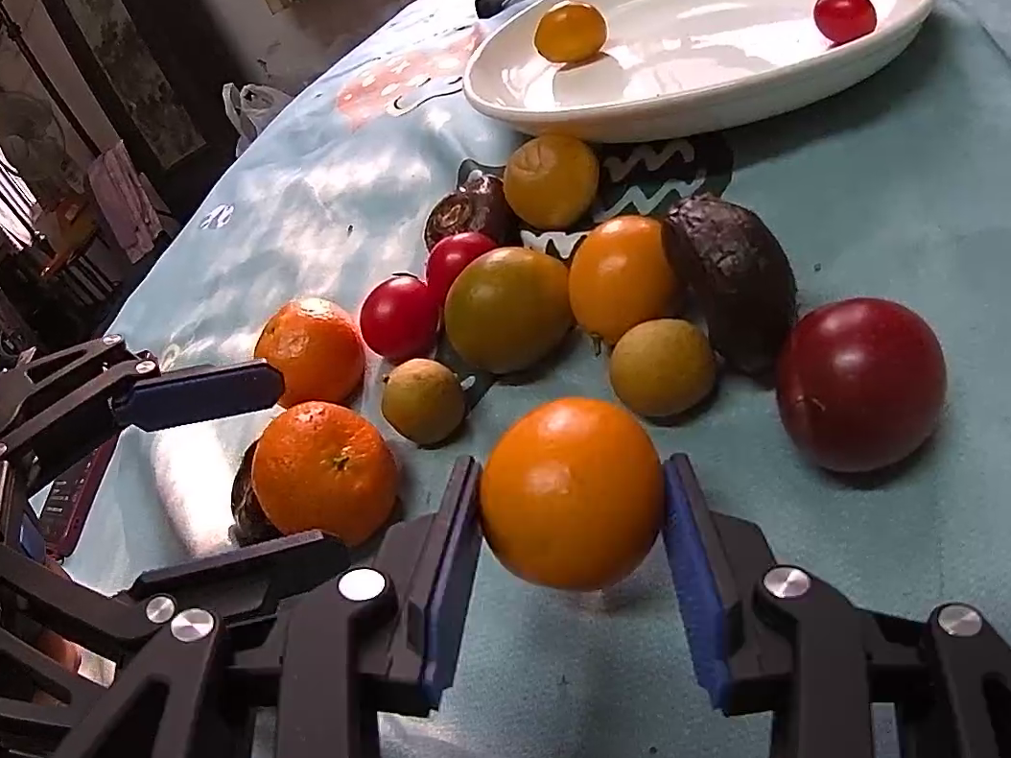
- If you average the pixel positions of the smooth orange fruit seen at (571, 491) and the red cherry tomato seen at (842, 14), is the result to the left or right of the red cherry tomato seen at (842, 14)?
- left
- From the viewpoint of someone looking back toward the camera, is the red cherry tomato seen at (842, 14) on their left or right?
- left
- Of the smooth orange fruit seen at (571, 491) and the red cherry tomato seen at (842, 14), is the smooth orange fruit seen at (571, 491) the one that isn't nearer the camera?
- no
